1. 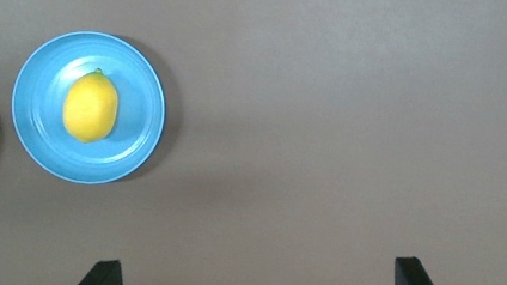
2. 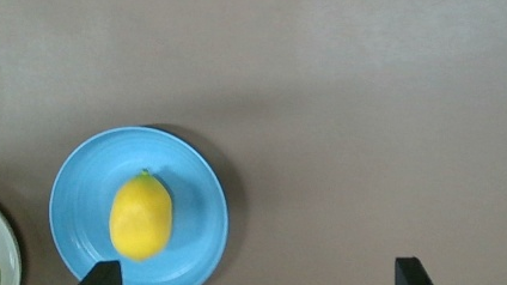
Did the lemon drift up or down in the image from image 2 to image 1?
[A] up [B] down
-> [A] up
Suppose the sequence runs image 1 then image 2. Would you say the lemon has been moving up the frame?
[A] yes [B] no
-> [B] no
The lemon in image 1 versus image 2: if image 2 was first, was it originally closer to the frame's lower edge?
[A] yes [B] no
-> [A] yes
